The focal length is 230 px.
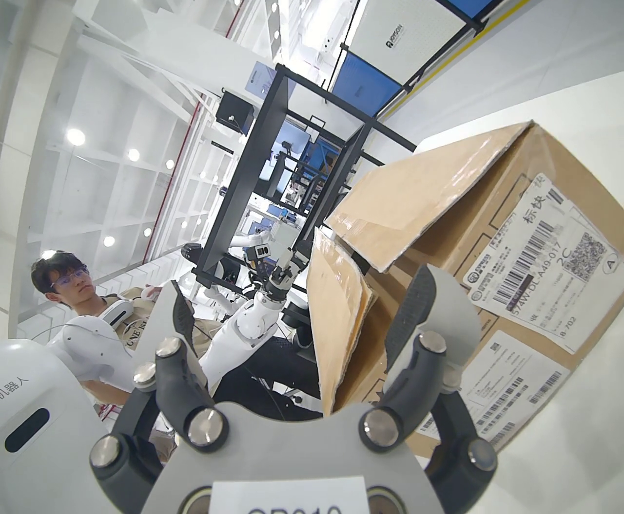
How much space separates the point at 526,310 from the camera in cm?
15.8

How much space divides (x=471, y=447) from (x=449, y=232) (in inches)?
5.18

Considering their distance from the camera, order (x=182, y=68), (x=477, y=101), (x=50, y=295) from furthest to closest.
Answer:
(x=182, y=68), (x=477, y=101), (x=50, y=295)

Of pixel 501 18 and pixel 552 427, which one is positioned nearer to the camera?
pixel 552 427

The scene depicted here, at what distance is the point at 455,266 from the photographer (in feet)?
0.491

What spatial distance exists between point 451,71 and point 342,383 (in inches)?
120.14

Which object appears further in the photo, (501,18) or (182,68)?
(182,68)

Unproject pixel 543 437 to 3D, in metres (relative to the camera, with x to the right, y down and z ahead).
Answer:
(0.196, 0.150, 0.172)

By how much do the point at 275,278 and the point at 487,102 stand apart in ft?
6.152

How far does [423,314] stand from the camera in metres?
0.082

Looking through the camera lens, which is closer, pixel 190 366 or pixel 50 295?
pixel 190 366

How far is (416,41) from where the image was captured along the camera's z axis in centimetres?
239.5

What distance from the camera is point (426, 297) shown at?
0.282 ft

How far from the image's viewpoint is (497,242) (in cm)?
14.6

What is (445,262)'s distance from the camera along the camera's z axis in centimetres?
15.0

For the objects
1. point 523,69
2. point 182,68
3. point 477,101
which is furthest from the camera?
point 182,68

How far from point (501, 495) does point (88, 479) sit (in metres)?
0.505

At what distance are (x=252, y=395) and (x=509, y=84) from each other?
2180 mm

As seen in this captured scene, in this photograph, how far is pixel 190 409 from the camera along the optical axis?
6.0cm

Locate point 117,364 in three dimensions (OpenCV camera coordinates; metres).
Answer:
(-0.427, 0.252, 0.520)

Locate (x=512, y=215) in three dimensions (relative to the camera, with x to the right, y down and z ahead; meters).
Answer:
(0.130, -0.024, 0.141)

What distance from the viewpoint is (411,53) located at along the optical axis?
2.592m

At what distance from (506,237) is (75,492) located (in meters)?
0.570
